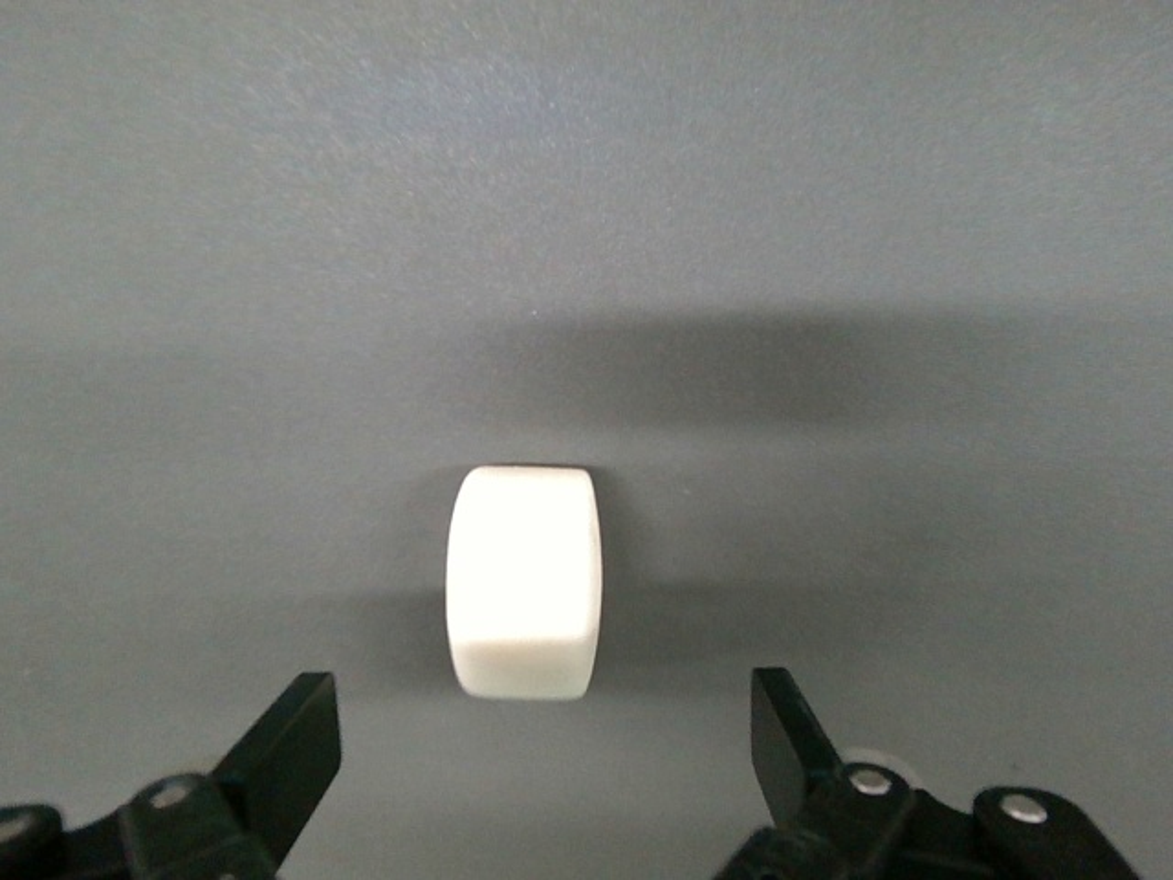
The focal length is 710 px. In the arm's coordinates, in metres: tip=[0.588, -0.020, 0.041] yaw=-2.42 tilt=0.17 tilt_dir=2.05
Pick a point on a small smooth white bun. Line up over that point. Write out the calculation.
Small smooth white bun: pixel (526, 582)
Where the gripper would land: (552, 688)
Gap right in the image ≈ -0.005 m
Gap up in the image ≈ 0.029 m
Image right, in the arm's axes = (cos(yaw), sin(yaw)) = (cos(-2.42), sin(-2.42)) = (-0.751, -0.661)
Image up, in the arm's axes = (-sin(yaw), cos(yaw)) = (0.661, -0.751)
Move = gap right × image right + gap up × image up = -0.005 × (-0.751, -0.661) + 0.029 × (0.661, -0.751) = (0.023, -0.018) m
Goal = tip + move = (0.588, -0.020) + (0.023, -0.018) = (0.611, -0.038) m
Distance to move = √(0.023² + (-0.018)²) = 0.029 m
Already lined up (within 0.02 m)? 0.029 ≥ 0.02, so no
